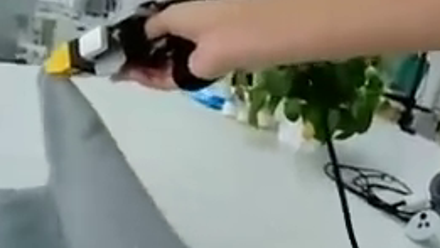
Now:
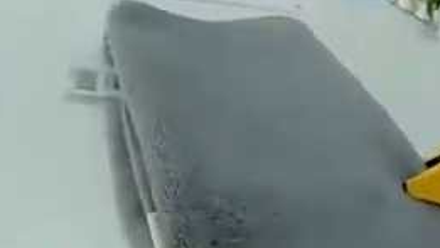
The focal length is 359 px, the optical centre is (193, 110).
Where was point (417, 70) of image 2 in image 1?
[195, 185]
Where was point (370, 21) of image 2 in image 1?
[174, 146]
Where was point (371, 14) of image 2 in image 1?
[185, 138]
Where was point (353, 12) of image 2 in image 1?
[158, 142]
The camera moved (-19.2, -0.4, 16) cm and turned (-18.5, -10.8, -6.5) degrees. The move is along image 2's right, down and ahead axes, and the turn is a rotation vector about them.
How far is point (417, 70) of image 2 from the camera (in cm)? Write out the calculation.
Same point in image 1: (195, 185)
Lens distortion: too large to triangulate
Depth by eye: about 41.2 cm
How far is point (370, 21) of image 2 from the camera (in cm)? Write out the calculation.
Same point in image 1: (174, 146)
Lens distortion: too large to triangulate
Depth by eye: about 53.0 cm
